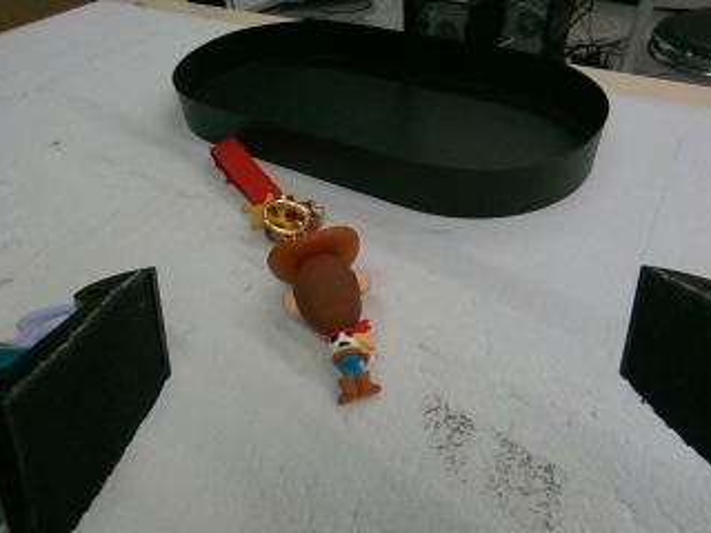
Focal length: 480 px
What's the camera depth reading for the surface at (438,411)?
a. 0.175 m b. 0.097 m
a
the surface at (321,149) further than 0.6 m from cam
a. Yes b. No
b
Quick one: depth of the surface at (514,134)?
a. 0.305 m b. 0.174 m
a
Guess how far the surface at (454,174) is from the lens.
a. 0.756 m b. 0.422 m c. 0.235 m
c
